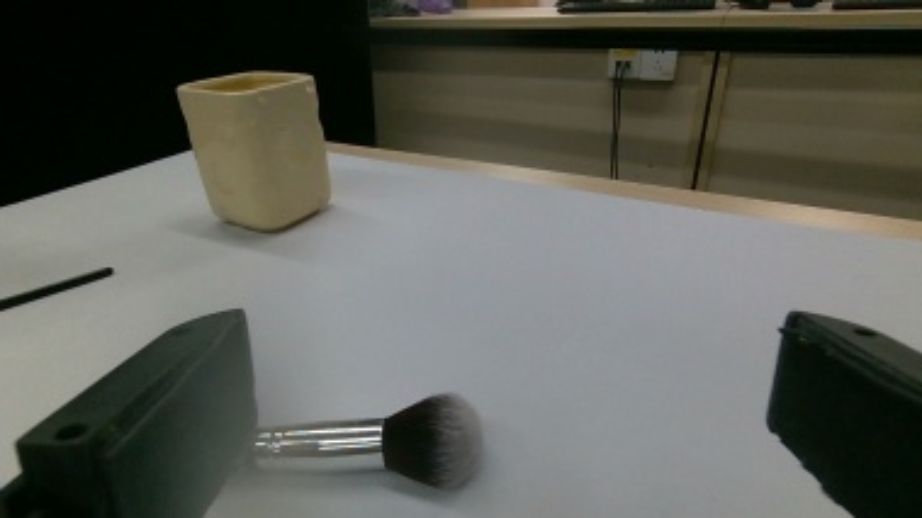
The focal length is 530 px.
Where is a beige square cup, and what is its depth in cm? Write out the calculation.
Pixel: (249, 110)
Edge pixels: (198, 161), (321, 141)
Apparent size = √((321 - 198)² + (161 - 141)²) = 125 px
Actual size ≈ 9.5 cm
Depth = focal length · actual size / apparent size = 530 · 9.5 / 125 = 40.3 cm
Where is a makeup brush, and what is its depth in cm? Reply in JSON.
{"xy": [429, 441], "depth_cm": 19.6}
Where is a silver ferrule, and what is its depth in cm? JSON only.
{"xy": [327, 438], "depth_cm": 20.8}
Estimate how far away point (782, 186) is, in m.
1.354
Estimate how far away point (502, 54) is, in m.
1.496
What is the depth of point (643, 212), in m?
0.425
